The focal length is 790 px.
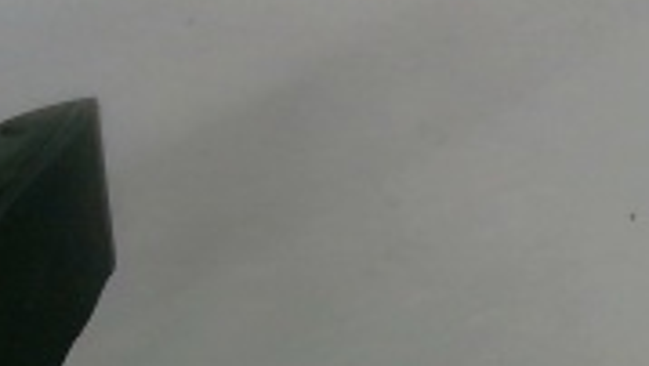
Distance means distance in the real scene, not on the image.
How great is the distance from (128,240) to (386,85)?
0.071m

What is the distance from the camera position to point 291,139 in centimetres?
19.1

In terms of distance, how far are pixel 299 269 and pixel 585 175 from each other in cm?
7.8

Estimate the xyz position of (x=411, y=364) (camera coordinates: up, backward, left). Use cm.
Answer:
(-4.4, -19.9, -2.2)

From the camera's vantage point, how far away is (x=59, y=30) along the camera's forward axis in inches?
7.12

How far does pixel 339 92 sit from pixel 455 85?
0.098 ft

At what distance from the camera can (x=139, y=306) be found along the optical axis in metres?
0.188

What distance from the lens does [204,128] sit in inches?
7.38

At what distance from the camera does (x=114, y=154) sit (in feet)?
0.605

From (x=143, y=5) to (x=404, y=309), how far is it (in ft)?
0.318

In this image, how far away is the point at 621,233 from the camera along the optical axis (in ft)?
0.677

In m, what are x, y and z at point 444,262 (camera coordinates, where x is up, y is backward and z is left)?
(-0.019, -0.199, -0.030)

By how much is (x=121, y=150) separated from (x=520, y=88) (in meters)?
0.100

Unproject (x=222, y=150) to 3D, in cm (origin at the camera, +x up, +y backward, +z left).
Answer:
(0.8, -18.8, 2.4)

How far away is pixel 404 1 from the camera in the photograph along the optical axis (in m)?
0.193

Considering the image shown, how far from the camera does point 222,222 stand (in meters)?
0.190

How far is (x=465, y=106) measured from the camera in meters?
0.198

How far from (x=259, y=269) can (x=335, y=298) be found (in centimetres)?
2.0
